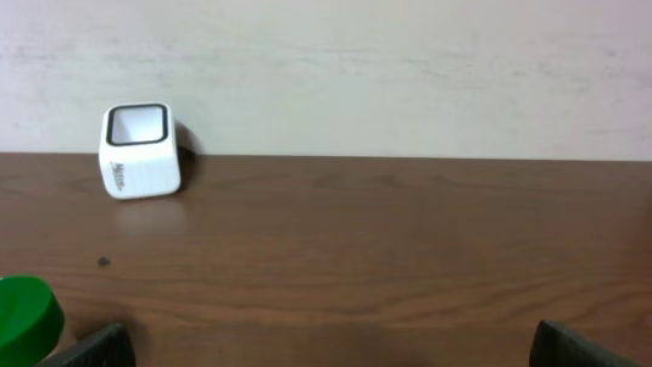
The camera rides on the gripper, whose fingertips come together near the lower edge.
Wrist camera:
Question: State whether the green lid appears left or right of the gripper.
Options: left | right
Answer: left

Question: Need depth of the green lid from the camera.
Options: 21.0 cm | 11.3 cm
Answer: 21.0 cm

